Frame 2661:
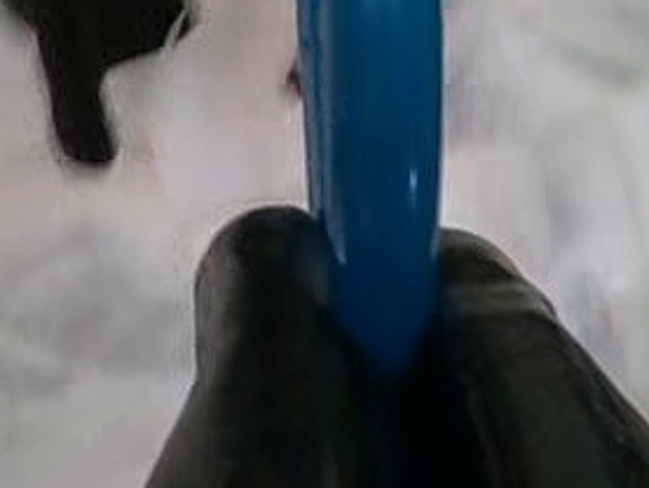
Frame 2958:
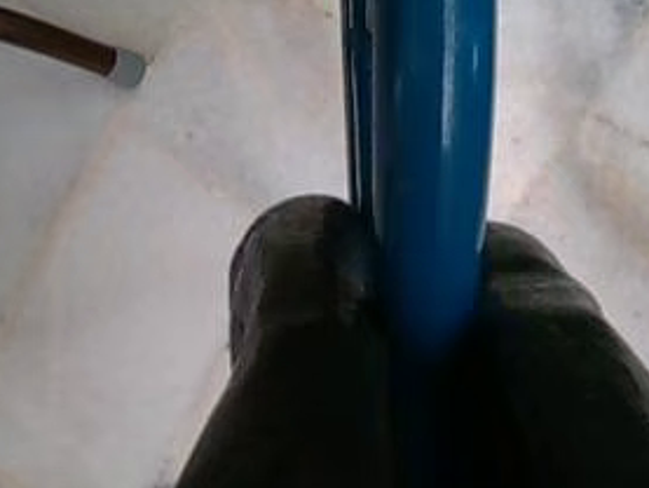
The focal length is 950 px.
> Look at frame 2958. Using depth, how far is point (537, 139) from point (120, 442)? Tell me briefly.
Roughly 36.3 cm in a straight line.
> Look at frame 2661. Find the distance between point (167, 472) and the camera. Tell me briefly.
Close to 6.3 cm.
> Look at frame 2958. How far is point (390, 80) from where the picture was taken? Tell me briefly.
7.3 cm, roughly.
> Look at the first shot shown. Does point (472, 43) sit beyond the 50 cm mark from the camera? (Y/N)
Y.
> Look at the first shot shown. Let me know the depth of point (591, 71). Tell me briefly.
The depth is 99.2 cm.
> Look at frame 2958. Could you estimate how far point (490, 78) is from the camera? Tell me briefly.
It's 7.3 cm away.
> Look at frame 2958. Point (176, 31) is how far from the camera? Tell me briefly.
The depth is 66.4 cm.
